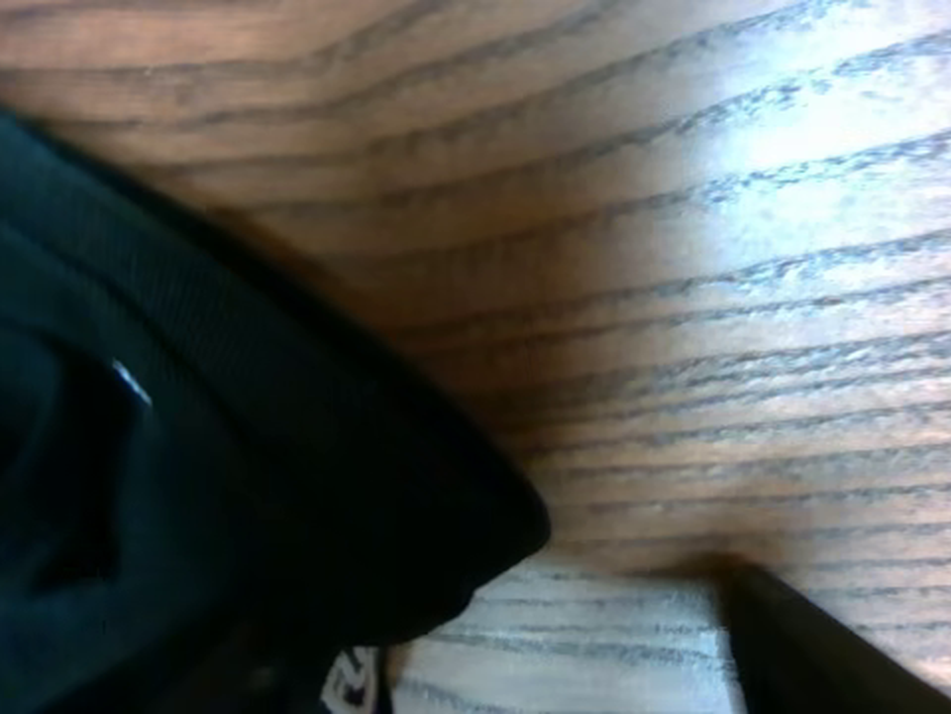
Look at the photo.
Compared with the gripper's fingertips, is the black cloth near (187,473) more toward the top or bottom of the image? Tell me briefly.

The black cloth near (187,473) is nearer the top of the image than the gripper's fingertips.

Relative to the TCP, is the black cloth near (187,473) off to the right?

no

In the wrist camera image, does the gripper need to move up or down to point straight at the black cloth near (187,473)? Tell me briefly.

Needs to go up.

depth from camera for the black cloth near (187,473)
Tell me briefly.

Somewhere near 9.6 centimetres.

